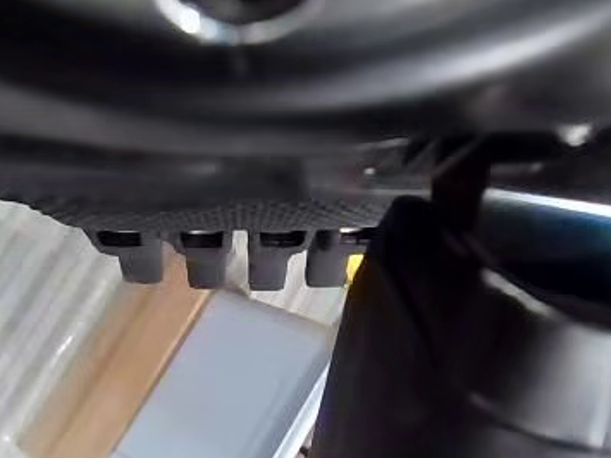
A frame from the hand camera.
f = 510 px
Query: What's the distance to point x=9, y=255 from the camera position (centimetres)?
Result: Close to 86.1 centimetres.
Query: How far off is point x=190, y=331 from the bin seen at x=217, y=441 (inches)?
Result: It's about 9.0 inches.
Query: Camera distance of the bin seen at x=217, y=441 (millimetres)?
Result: Estimated at 877 millimetres.
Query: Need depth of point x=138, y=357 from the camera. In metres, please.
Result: Roughly 1.001 metres from the viewpoint.
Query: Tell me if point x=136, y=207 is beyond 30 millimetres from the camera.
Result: yes
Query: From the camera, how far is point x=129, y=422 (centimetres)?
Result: Approximately 95.1 centimetres.
